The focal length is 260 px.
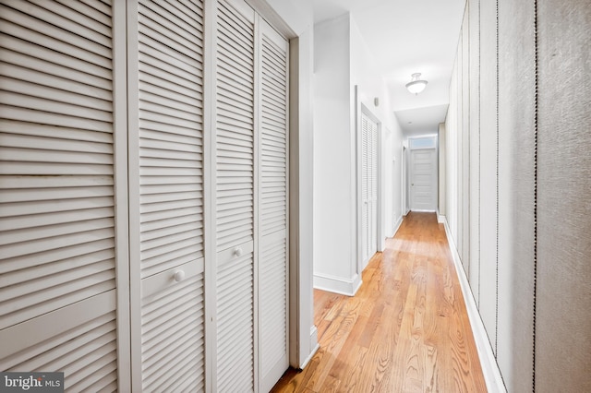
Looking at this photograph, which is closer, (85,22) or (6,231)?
(6,231)

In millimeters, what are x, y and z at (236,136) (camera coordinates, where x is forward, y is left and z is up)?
(1157, 257, 261)

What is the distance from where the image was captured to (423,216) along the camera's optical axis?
8.02 metres

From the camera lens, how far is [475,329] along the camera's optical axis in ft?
6.34

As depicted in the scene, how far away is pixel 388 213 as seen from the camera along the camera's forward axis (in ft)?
16.9

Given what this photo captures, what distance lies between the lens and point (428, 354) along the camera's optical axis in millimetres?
1781

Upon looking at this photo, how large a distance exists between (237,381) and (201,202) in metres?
0.84

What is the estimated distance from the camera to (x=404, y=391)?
148 cm

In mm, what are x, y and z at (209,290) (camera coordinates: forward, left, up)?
(1023, 334, -363)

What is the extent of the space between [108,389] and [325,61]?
2.87 m

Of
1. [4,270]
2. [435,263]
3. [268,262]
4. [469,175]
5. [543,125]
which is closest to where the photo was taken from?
[4,270]

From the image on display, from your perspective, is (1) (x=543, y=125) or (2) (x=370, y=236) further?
(2) (x=370, y=236)

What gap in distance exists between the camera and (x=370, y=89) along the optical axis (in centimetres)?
351

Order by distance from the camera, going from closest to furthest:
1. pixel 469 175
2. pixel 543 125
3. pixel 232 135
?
1. pixel 543 125
2. pixel 232 135
3. pixel 469 175

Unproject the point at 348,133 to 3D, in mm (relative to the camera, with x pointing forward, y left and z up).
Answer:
(2625, -527, 628)

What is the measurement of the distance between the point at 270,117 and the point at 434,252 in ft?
12.6

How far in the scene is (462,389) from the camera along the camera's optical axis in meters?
1.49

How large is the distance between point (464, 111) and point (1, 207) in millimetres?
3326

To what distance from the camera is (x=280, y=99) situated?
146 cm

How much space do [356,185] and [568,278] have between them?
216cm

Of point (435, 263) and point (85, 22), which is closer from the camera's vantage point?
point (85, 22)

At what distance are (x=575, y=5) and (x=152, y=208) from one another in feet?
4.10

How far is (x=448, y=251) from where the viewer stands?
4.18 meters
